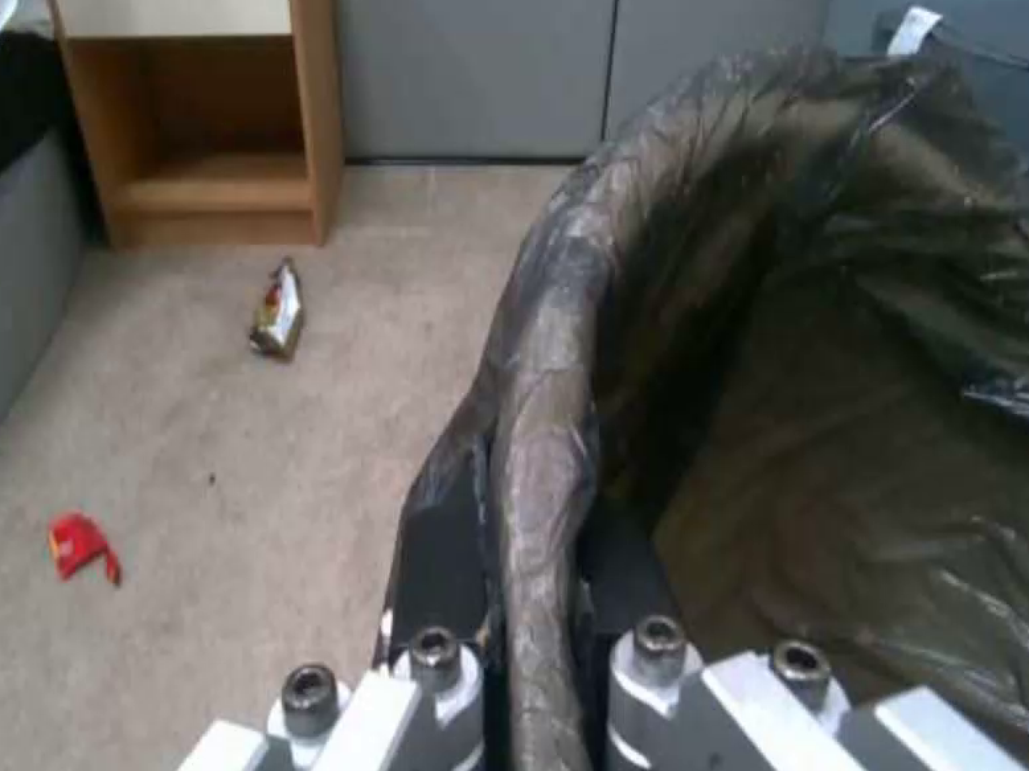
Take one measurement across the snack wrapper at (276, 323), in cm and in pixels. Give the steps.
True size: about 15.5 cm
Edges: (267, 356), (294, 266)
Apparent size = sqrt((294 - 267)^2 + (356 - 266)^2) = 94 px
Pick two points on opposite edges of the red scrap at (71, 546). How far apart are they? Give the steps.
True size: about 7.2 cm
Edges: (49, 545), (112, 549)
Apparent size = sqrt((112 - 49)^2 + (549 - 545)^2) = 63 px
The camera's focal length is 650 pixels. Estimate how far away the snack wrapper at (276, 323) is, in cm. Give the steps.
Distance = focal length * true size / apparent size = 650 * 15.5 / 94 = 107.2 cm
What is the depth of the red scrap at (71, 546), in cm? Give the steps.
Distance = focal length * true size / apparent size = 650 * 7.2 / 63 = 74.3 cm
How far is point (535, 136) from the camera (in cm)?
147.6
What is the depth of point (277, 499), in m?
0.815
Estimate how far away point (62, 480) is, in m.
0.822
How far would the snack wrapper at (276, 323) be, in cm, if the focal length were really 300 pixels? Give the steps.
Distance = focal length * true size / apparent size = 300 * 15.5 / 94 = 49.5 cm
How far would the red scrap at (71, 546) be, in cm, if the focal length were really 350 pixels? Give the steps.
Distance = focal length * true size / apparent size = 350 * 7.2 / 63 = 40.0 cm
